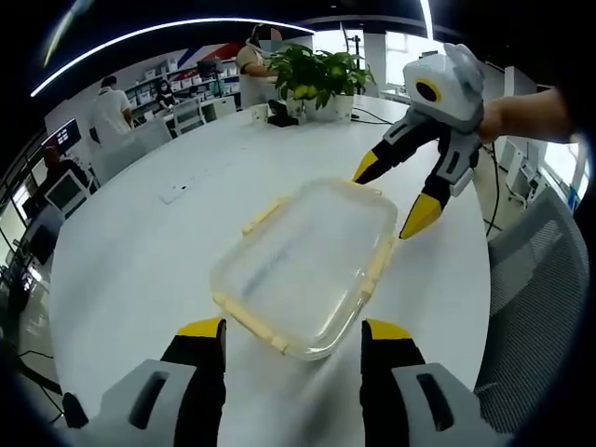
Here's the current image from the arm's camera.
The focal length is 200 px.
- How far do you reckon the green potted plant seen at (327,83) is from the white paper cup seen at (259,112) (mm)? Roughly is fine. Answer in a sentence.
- That's roughly 277 mm.
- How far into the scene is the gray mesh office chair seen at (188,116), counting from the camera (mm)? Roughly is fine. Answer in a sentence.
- It's about 2250 mm away.
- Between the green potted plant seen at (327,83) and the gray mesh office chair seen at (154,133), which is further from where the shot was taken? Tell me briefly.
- The gray mesh office chair.
